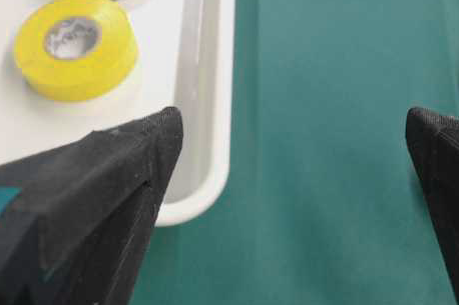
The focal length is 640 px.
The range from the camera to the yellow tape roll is 42 cm.
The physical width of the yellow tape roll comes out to 7 cm.
